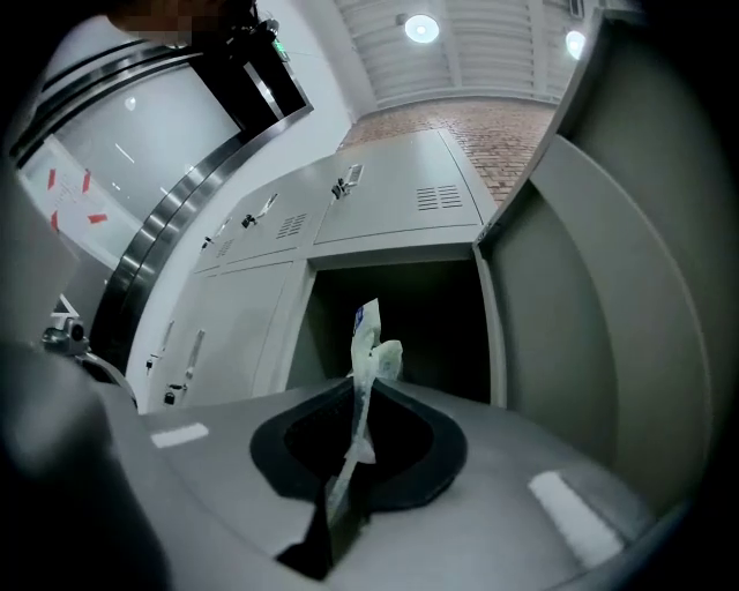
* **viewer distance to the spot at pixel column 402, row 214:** 0.257 meters
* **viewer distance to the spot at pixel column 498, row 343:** 0.138 meters
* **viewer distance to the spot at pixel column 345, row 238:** 0.270 meters
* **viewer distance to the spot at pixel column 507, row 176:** 0.773 meters
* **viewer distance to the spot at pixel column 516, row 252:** 0.132 meters
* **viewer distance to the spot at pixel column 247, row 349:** 0.227 meters
